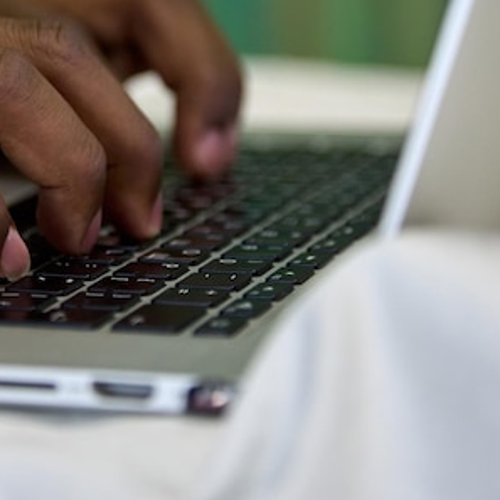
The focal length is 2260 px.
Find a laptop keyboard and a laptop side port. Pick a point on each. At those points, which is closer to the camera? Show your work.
Laptop keyboard: pixel (164, 273), depth: about 64.2 cm
Laptop side port: pixel (123, 389), depth: about 52.5 cm
Comparison: 52.5 < 64.2
Answer: laptop side port
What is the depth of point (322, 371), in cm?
50.9
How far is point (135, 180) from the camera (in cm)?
68.8
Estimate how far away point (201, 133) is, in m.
0.899
